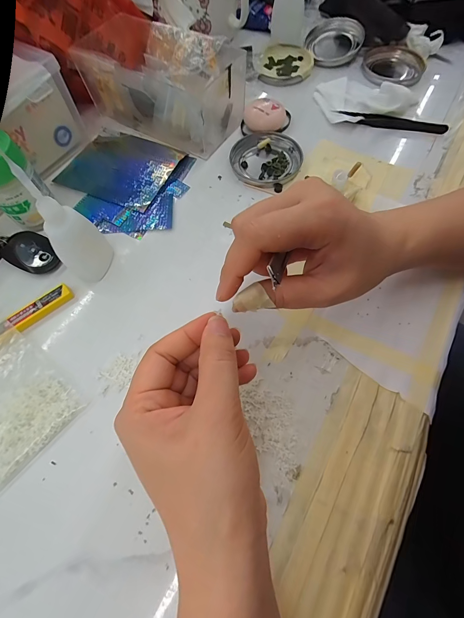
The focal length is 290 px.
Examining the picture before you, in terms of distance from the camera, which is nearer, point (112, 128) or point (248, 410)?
point (248, 410)

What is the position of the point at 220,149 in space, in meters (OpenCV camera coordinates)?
(-0.014, -0.188, 0.343)

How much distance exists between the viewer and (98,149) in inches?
14.17

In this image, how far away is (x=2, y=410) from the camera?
0.223 metres

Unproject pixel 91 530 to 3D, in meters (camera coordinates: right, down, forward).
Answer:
(-0.096, 0.152, 0.200)

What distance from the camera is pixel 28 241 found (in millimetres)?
282

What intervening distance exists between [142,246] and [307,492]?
0.253 m

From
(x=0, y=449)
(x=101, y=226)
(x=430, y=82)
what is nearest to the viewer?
(x=0, y=449)

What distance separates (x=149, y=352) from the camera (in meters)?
0.168

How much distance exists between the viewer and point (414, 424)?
0.212 m

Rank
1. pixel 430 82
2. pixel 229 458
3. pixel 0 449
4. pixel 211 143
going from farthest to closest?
pixel 430 82
pixel 211 143
pixel 0 449
pixel 229 458

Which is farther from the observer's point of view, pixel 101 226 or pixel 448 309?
pixel 101 226

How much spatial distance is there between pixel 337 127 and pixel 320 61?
125mm

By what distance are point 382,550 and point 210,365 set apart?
169 mm

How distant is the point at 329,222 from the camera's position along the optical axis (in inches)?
5.87

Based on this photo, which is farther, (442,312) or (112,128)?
(112,128)

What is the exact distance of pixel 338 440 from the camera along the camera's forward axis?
0.209 metres

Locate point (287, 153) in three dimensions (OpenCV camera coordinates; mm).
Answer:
(65, -181, 338)

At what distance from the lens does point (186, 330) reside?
0.565 ft

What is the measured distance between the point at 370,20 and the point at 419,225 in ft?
1.270

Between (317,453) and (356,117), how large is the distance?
0.370 m

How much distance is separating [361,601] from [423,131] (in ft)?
1.456

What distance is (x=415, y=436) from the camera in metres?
0.209
